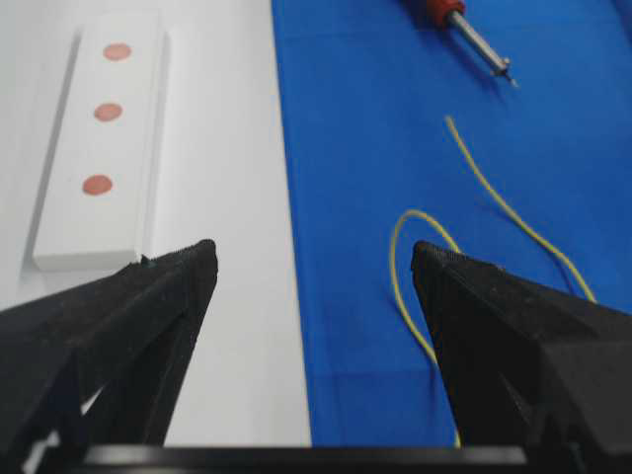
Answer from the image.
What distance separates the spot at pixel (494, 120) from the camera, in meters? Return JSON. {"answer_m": 0.434}
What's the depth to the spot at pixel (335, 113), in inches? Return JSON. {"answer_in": 17.7}
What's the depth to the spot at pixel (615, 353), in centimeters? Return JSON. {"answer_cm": 7.7}
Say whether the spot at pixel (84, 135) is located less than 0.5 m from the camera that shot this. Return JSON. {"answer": true}
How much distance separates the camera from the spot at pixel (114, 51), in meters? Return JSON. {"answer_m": 0.449}
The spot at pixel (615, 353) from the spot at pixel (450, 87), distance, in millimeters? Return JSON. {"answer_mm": 401}
